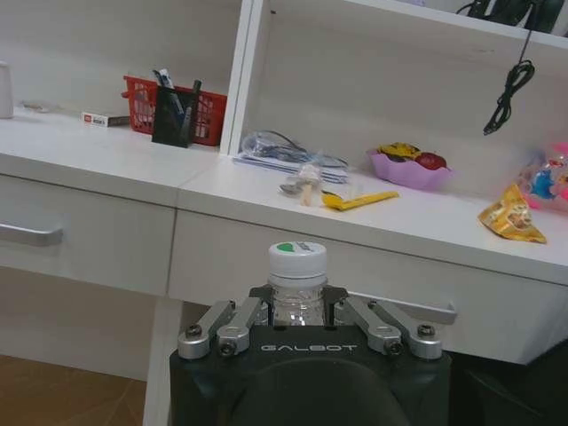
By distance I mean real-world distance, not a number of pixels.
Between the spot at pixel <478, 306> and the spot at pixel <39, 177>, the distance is 0.523 m.
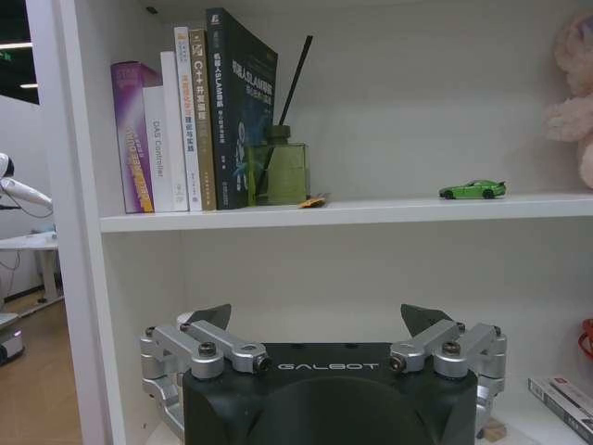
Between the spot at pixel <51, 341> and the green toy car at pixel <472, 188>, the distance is 3.122 m.
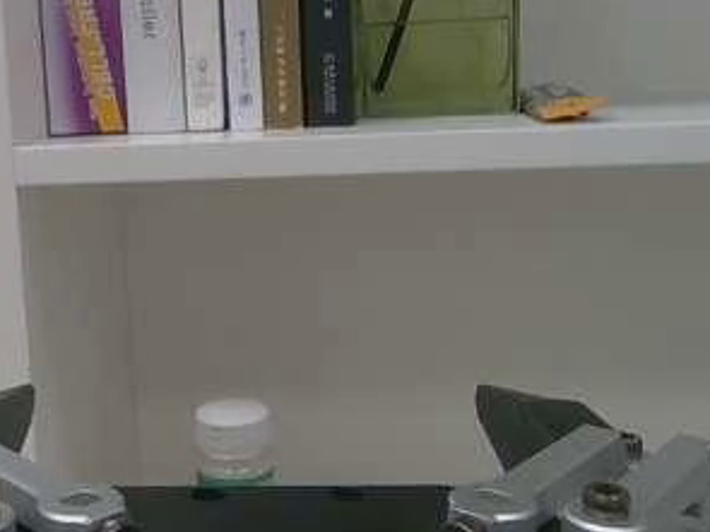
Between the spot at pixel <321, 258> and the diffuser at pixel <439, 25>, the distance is 0.211 m.
